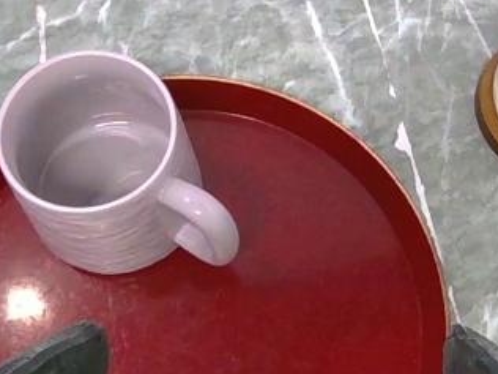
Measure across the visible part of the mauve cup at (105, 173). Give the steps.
Real size ≈ 12.2 cm
Opposite edges: (49, 59), (151, 264)
Size in pixels = √((151 − 49)² + (264 − 59)²) = 229 px
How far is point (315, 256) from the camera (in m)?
0.415
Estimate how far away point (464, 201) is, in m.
0.438
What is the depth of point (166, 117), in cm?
37.5
